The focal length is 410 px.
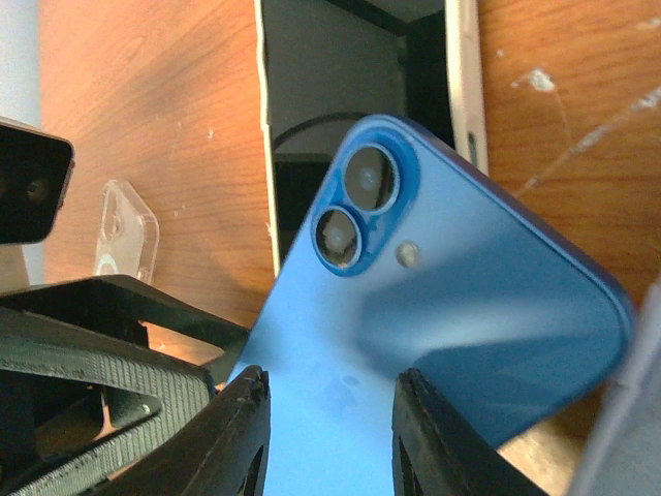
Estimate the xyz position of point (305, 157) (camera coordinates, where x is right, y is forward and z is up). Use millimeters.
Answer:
(-8, 132, 29)

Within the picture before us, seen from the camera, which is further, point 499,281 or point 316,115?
point 316,115

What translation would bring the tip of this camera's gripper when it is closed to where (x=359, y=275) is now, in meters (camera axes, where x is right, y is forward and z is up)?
(0.006, 0.005, 0.025)

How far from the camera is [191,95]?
8.27 inches

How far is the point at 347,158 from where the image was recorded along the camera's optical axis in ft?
0.308

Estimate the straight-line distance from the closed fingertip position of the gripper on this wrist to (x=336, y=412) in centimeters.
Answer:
2.4

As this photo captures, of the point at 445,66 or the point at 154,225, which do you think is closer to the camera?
the point at 445,66

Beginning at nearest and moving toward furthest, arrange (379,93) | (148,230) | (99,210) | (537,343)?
(537,343) → (379,93) → (148,230) → (99,210)

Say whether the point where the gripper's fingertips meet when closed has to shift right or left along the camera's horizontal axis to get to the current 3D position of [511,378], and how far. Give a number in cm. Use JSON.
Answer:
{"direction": "right", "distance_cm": 3.5}

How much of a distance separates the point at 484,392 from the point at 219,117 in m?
0.164

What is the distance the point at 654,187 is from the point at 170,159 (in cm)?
21.9

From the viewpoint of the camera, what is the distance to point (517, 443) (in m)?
0.098

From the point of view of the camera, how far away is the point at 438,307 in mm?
89

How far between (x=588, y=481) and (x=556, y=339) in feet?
0.128

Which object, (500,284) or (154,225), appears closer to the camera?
(500,284)

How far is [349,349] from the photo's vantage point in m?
0.108

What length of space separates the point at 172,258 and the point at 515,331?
7.75 inches

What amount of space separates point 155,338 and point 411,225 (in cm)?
21.3

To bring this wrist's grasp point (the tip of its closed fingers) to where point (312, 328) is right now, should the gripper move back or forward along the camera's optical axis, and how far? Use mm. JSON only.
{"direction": "forward", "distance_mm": 20}

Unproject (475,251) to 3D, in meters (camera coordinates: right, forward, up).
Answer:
(0.029, 0.082, -0.001)

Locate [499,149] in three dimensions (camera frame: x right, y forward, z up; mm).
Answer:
(42, 99, 24)

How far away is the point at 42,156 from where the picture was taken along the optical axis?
14.7 centimetres

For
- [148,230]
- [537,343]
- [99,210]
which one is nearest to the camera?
[537,343]

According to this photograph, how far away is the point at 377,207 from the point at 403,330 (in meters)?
0.030

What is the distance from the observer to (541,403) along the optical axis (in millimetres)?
79

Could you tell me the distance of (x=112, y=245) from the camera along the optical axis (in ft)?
0.902

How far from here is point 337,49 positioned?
0.394 ft
